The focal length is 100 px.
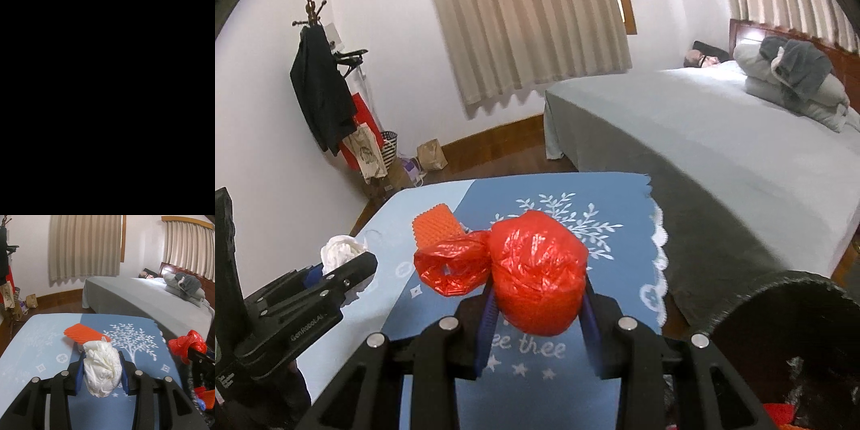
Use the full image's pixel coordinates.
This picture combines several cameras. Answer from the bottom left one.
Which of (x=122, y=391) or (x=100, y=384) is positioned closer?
(x=100, y=384)

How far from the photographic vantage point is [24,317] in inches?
50.95

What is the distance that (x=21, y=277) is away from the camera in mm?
1224

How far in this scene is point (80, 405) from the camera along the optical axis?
0.490ft

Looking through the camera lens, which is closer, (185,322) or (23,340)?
(23,340)

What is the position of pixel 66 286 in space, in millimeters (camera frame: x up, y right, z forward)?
(745, -822, 1847)

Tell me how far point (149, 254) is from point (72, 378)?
3.337 metres

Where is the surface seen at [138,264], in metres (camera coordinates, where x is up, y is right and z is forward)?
(1.657, 0.888, 2.445)

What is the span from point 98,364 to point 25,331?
0.393 m

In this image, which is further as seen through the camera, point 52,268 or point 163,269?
point 163,269

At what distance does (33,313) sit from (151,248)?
3430mm

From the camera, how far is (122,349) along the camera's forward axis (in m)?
0.291

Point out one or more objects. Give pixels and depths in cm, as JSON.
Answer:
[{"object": "red bag", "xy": [184, 343], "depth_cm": 12.2}, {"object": "orange ridged wrapper", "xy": [83, 332], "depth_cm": 26.4}, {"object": "blue tablecloth", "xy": [35, 347], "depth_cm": 25.7}, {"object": "crumpled white tissue wad", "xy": [102, 367], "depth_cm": 8.4}, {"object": "grey bed", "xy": [134, 294], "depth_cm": 90.1}]

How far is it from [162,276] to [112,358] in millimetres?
2918

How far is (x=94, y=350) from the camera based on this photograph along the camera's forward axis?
92mm

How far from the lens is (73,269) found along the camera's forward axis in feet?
5.563

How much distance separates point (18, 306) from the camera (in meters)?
1.163

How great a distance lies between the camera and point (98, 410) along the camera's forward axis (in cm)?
14.4
